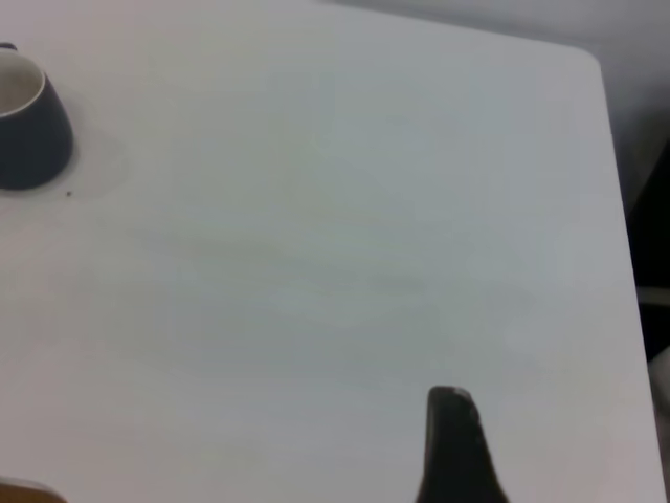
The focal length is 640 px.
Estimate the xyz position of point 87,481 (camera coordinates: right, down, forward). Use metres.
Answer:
(-0.166, 0.154, 0.440)

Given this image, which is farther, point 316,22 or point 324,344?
point 316,22

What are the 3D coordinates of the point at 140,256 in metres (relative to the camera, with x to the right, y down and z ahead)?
(-0.156, -0.001, 0.530)

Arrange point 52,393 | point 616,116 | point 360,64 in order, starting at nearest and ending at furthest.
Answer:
point 52,393
point 360,64
point 616,116

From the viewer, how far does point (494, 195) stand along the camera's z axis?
0.60m

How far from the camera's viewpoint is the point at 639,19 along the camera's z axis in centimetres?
70.7

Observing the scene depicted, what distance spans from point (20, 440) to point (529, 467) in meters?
0.37

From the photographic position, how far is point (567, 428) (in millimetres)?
497

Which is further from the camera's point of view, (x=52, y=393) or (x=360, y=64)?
(x=360, y=64)

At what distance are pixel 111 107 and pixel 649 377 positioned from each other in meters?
0.56

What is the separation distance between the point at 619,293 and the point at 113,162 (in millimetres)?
462

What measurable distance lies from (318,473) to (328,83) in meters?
0.38

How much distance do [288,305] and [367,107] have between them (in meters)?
0.23

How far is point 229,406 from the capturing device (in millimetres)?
477

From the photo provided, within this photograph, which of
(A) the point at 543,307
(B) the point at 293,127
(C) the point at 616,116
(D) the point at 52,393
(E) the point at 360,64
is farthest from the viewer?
(C) the point at 616,116

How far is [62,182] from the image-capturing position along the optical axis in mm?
557

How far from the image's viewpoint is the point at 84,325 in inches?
19.51

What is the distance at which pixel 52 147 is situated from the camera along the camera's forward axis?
21.05 inches

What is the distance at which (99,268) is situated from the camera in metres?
0.52

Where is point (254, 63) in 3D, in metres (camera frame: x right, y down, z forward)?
(-0.076, -0.198, 0.653)

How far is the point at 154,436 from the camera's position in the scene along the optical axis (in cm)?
46.0

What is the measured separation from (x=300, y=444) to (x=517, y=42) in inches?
19.79

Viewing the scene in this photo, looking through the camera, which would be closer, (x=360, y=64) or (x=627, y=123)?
(x=360, y=64)
